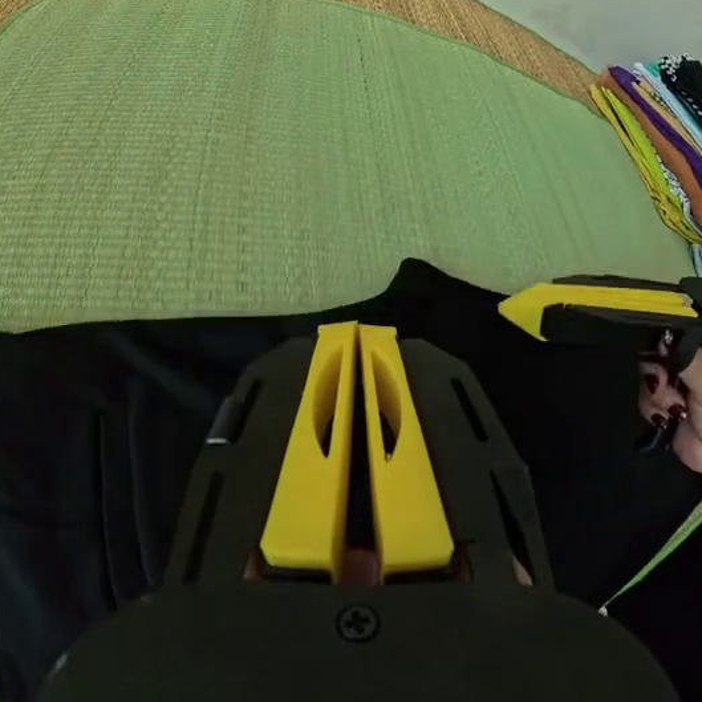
Input: Distance between the spot at pixel (53, 483) and the spot at pixel (64, 198) please
Answer in metres.
Output: 0.231
Input: How much distance lies between the spot at pixel (55, 413) and the spot at pixel (607, 96), point to point? Answer in metres.
Output: 1.299
Input: Tell me the distance between the spot at pixel (331, 304) and the spot at pixel (426, 21). Answer in metres.
Output: 0.663
Input: What's the camera depth reading for the spot at pixel (331, 304)? Answer in metres.
Output: 0.322
